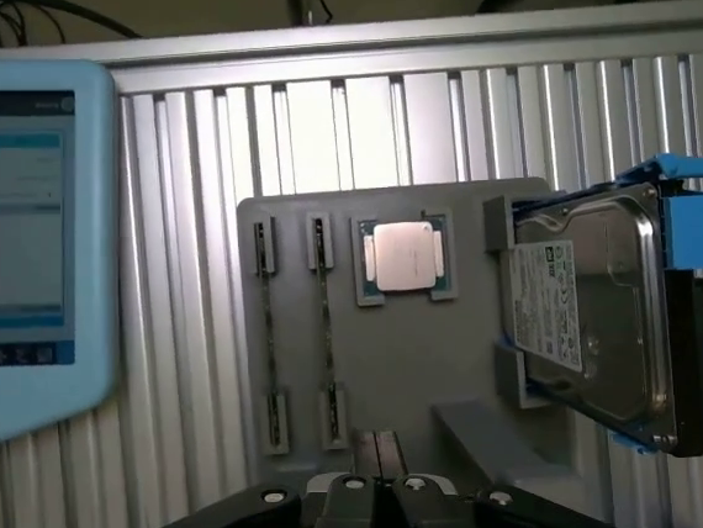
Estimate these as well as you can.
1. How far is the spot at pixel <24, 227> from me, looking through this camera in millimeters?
It's 281 mm away.
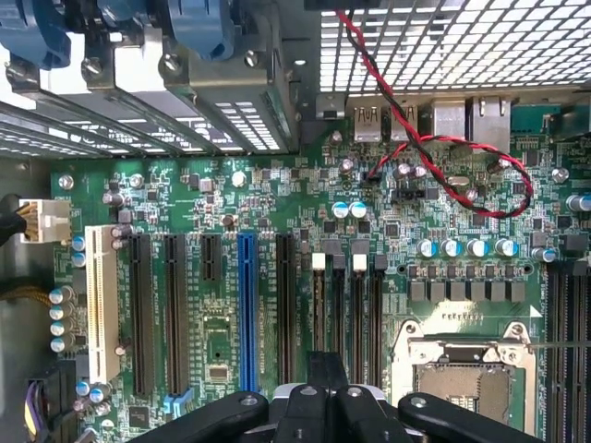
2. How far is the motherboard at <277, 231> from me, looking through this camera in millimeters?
It's 202 mm away.
